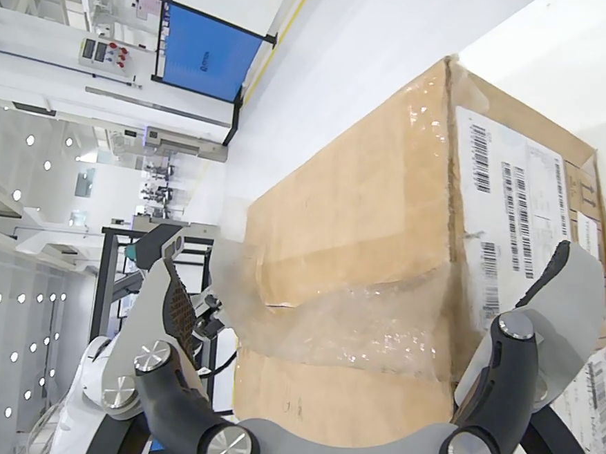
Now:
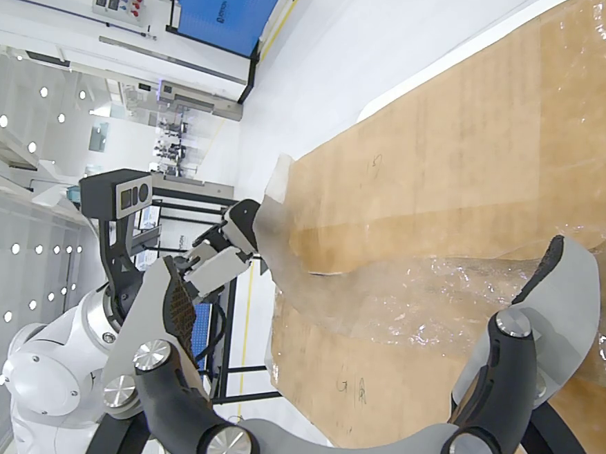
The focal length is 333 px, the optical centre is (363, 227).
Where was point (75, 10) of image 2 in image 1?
[62, 62]
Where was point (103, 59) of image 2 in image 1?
[90, 108]
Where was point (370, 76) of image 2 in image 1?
[347, 115]
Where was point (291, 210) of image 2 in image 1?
[250, 248]
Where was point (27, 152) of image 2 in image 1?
[12, 200]
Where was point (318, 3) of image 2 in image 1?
[295, 50]
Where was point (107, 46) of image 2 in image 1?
[93, 96]
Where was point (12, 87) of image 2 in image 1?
out of view
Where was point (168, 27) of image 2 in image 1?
[154, 76]
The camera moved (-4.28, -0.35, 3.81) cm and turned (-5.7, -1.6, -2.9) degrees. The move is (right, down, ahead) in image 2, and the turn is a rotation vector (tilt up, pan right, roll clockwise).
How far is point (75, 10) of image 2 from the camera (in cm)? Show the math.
Same point in image 1: (62, 62)
Lens distortion: too large to triangulate
Depth ≈ 311.1 cm
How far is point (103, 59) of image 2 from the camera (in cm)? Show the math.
Same point in image 1: (90, 108)
Lens distortion: too large to triangulate
Depth ≈ 341.9 cm
